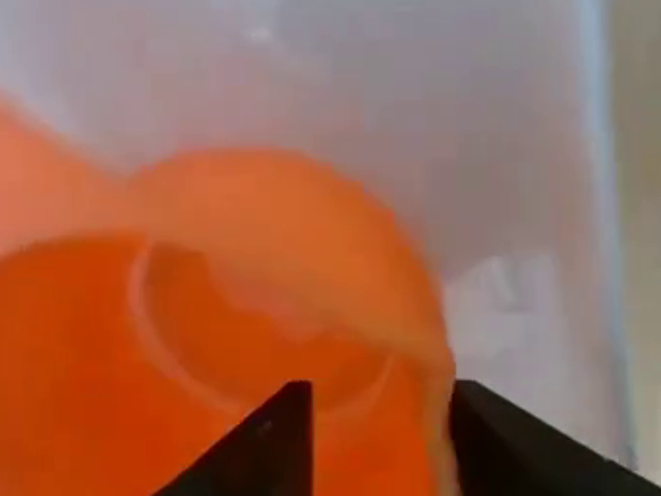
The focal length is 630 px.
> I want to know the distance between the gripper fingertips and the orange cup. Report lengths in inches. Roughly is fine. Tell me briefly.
Looks like 3 inches.
